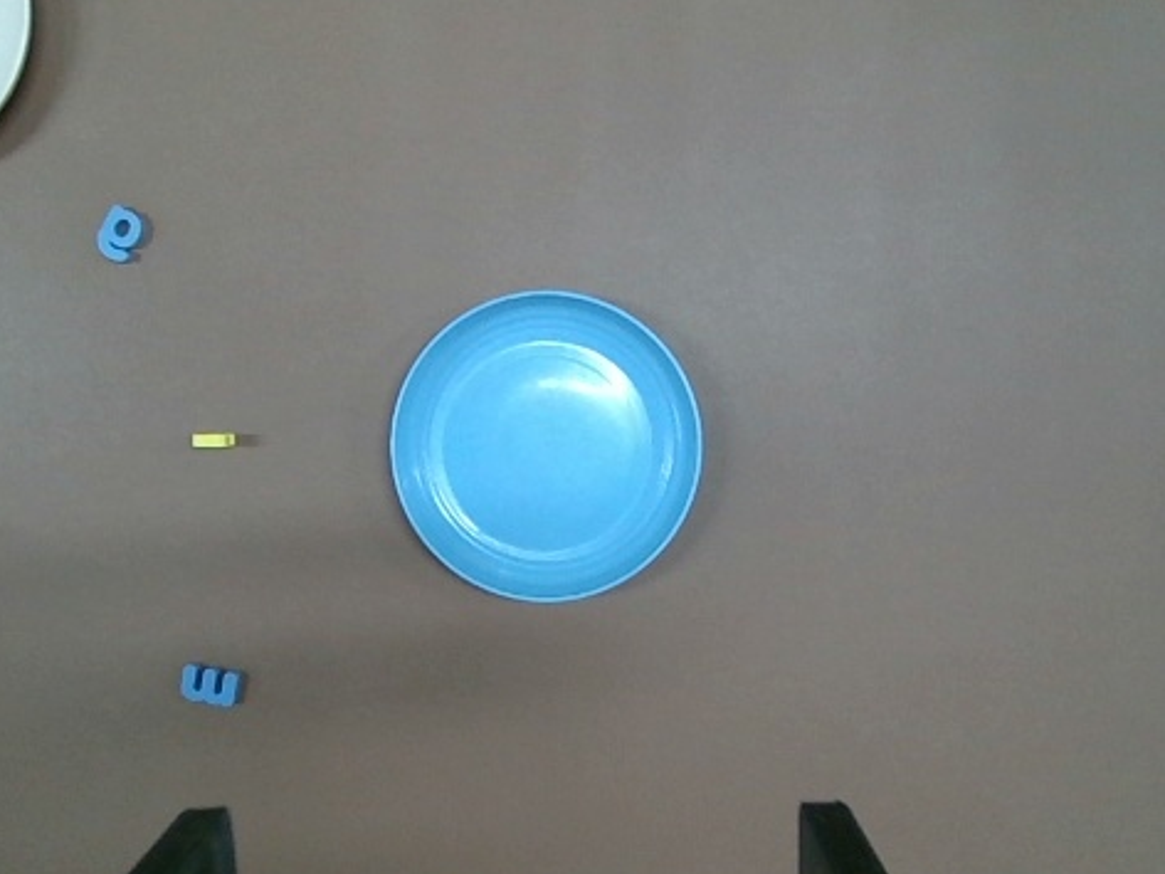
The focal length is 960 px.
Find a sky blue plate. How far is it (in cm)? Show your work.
Location: (546, 435)
Edge pixels: (545, 292), (545, 601)
Size in the image = 601 - 292 = 309 px
Actual size ≈ 19.7 cm
Depth = focal length × actual size / size in the image = 960 × 19.7 / 309 = 61.2 cm
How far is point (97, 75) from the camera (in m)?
0.608
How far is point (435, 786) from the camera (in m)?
0.647
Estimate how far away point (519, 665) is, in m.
0.641
